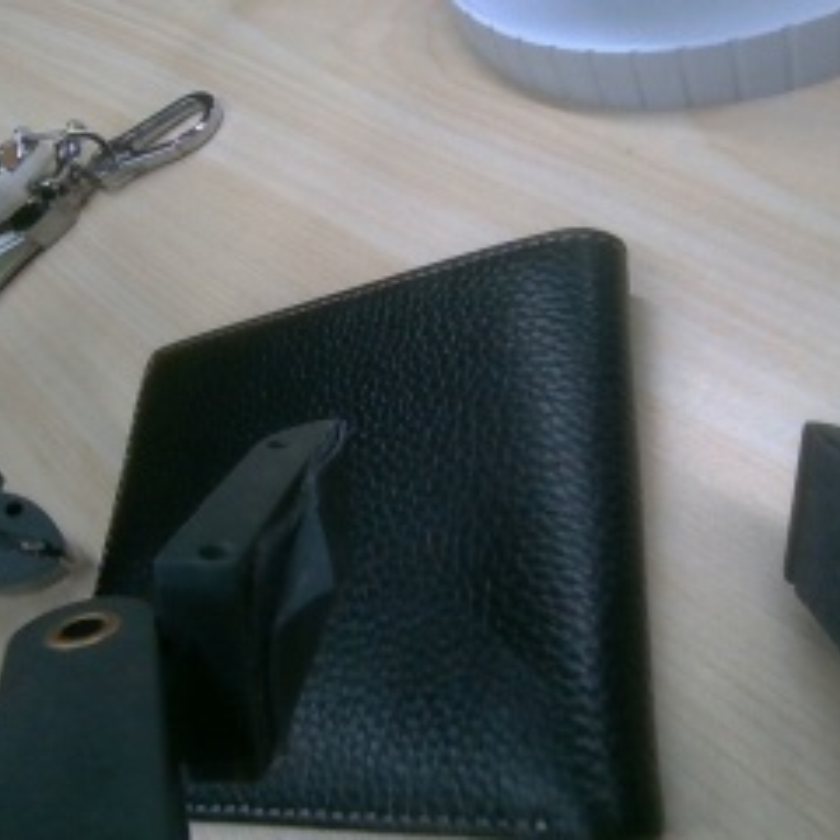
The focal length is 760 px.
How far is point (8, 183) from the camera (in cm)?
22.5
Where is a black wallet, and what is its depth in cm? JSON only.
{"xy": [470, 729], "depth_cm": 11.1}
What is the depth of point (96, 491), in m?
0.182
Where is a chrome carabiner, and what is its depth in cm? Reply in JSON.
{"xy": [138, 152], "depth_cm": 23.3}
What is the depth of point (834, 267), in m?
0.137
